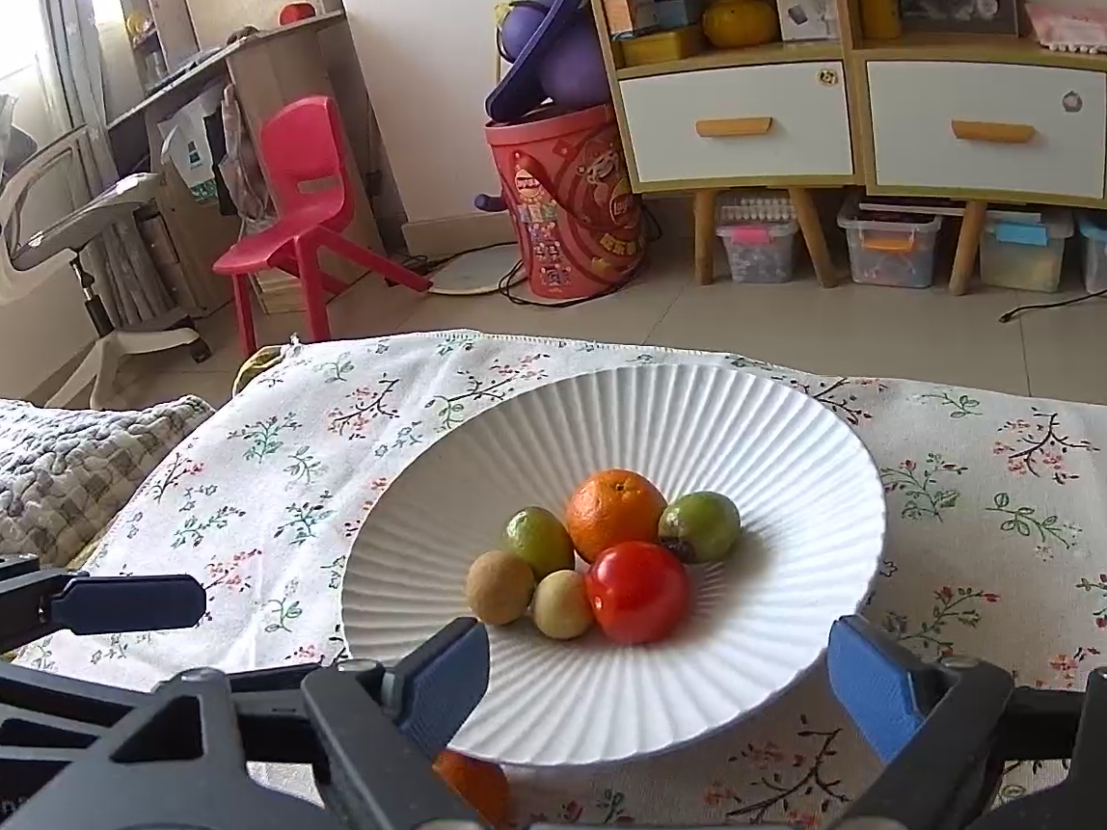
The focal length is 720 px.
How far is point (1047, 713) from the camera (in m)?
0.08
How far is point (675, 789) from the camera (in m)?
0.22
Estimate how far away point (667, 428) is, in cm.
33.6
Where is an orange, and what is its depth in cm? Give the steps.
Position in the image: (616, 514)
Edge pixels: (565, 526), (662, 495)
Size in pixels = √((662 - 565)² + (526 - 495)²) = 102 px
Real size ≈ 4.1 cm
Depth = focal length · real size / size in pixels = 720 · 4.1 / 102 = 28.9 cm
